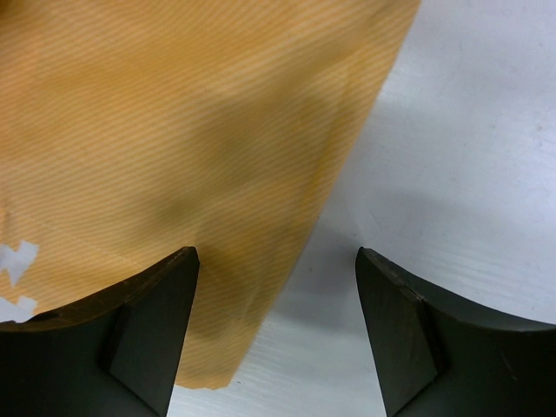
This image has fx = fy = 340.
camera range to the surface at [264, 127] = 135 millimetres
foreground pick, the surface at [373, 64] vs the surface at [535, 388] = The surface at [535, 388]
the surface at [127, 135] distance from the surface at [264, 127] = 60 millimetres
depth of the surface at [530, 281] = 146 millimetres
